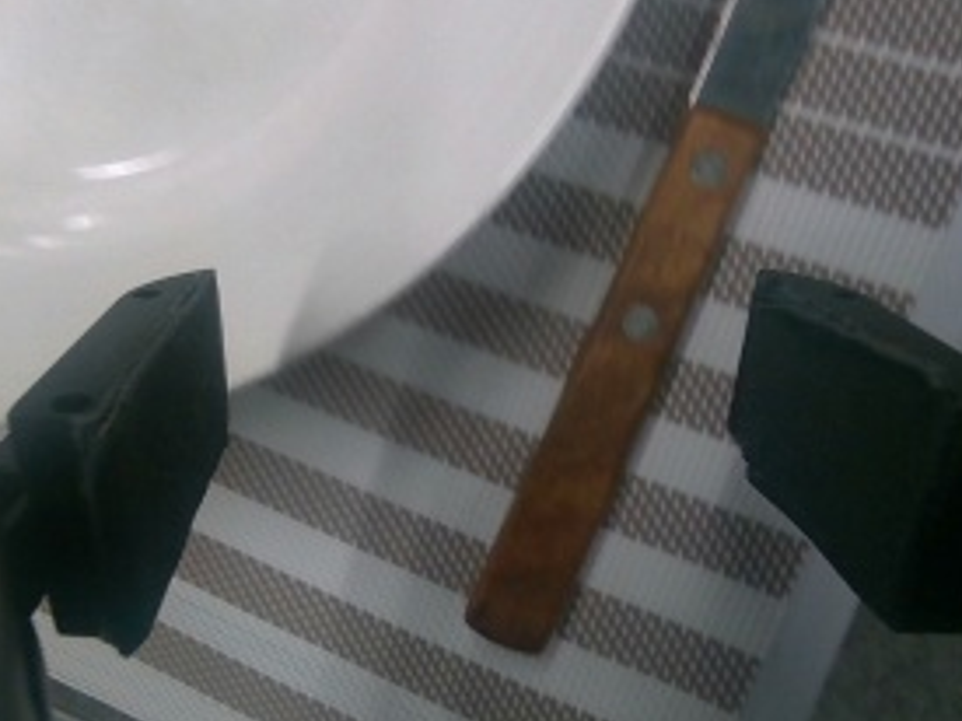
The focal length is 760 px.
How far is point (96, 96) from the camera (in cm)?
14.0
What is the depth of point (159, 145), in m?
0.137
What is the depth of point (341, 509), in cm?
14.7
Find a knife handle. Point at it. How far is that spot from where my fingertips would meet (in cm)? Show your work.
Where the fingertips would meet: at (467, 359), depth: about 10.8 cm
Knife handle: at (575, 470), depth: about 12.8 cm
Ahead = object depth - fingertip depth = 12.8 - 10.8 = 2.0 cm
Right of the fingertips: about 1.9 cm
Down from the fingertips: about 1.8 cm
Straight-line distance = sqrt(ahead^2 + right^2 + down^2) = sqrt(2.0^2 + 1.9^2 + 1.8^2) = 3.3 cm
